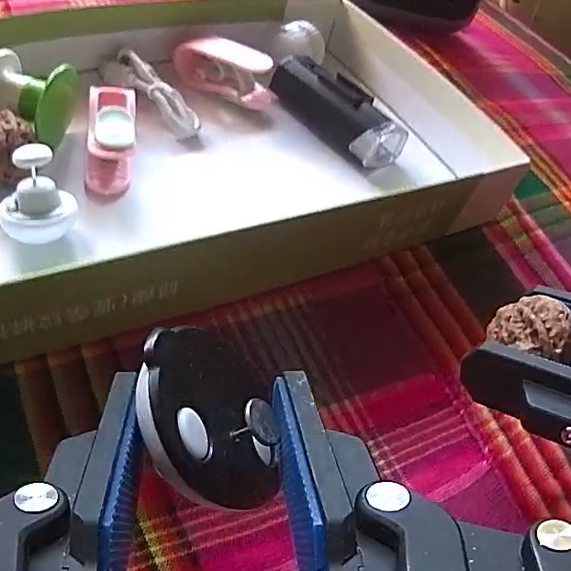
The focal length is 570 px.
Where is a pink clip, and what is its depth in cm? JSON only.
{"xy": [109, 145], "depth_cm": 19.0}
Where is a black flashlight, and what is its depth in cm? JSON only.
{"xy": [337, 113], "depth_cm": 23.8}
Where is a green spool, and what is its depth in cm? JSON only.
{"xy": [34, 95], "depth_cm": 20.2}
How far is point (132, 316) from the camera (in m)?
0.162
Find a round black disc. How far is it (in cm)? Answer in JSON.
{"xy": [208, 420], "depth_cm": 10.6}
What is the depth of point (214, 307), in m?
0.180
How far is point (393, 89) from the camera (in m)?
0.275
